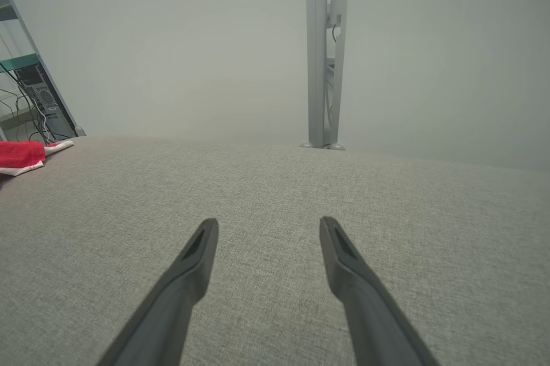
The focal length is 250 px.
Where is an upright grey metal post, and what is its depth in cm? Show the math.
Position in the image: (320, 76)
Edges: (307, 74), (342, 74)
Span in pixels = 342 − 307 = 35 px
True span ≈ 7.3 cm
Distance = focal length × true span ÷ span in pixels = 250 × 7.3 ÷ 35 = 52.1 cm
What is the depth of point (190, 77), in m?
0.677
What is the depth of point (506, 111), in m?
0.434
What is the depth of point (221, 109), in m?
0.697
